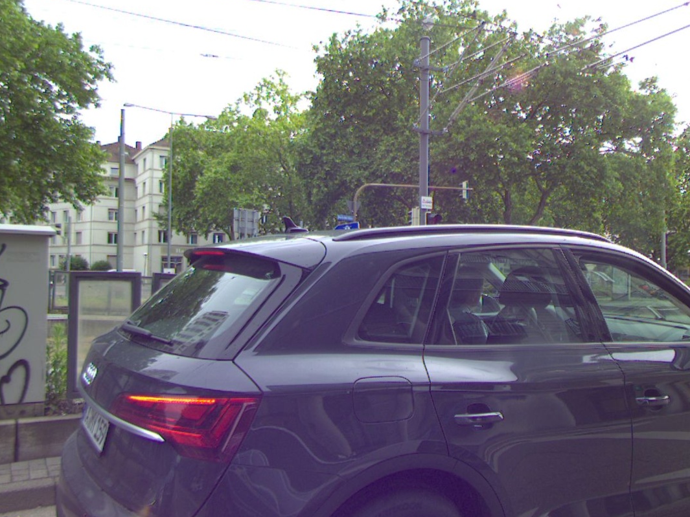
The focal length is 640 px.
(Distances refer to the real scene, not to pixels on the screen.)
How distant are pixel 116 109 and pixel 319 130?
17.3m

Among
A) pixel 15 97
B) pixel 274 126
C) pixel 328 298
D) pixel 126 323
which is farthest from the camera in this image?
pixel 274 126

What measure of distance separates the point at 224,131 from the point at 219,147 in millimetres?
1652

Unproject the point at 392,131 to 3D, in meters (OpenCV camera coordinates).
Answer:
(3.51, -8.80, 45.98)

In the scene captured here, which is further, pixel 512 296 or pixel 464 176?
pixel 464 176

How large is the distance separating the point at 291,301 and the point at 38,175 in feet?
110

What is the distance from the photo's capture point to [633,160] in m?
39.2

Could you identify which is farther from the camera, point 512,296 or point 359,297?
point 512,296

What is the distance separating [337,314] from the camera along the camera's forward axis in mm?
2223

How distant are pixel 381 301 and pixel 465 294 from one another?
1.41 m

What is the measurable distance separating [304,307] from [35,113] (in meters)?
33.2

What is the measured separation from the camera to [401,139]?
42975 millimetres

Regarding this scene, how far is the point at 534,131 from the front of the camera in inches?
1422

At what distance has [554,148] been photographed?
36561 mm

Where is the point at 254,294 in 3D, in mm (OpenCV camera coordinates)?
(-312, 119, 2214)

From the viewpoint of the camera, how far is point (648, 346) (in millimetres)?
2930

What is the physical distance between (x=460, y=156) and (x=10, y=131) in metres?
24.4

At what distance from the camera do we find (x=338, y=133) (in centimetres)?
4636

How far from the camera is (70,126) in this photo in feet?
104

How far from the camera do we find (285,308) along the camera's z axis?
2.18 meters

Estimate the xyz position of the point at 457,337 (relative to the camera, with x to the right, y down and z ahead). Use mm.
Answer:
(632, 427, 3558)

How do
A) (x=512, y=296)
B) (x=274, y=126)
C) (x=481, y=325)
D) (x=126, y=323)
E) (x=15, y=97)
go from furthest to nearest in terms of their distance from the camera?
(x=274, y=126) → (x=15, y=97) → (x=481, y=325) → (x=512, y=296) → (x=126, y=323)

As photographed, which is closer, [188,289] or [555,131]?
[188,289]
